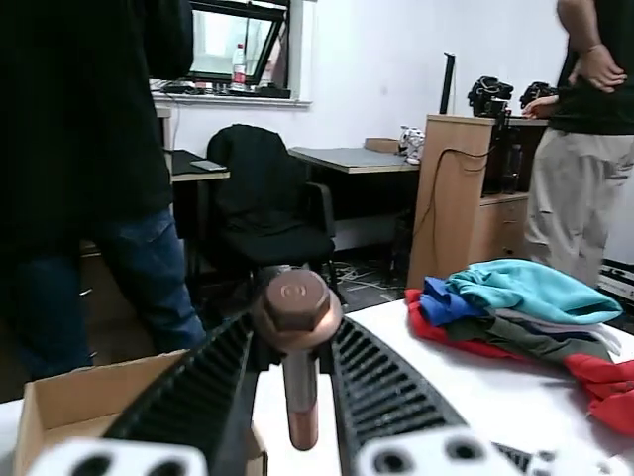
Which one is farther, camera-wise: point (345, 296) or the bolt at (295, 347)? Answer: Point (345, 296).
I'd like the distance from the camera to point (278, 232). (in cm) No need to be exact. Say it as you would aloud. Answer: Two hundred four centimetres.
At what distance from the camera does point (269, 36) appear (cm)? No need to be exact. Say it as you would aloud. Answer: Two hundred thirty centimetres.
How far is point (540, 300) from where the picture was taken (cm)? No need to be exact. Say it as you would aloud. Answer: Forty-nine centimetres.
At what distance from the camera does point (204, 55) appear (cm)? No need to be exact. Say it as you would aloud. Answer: Two hundred nineteen centimetres.
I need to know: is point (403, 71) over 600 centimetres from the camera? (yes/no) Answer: No.
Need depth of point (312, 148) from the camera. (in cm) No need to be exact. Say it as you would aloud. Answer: Two hundred sixty-one centimetres.
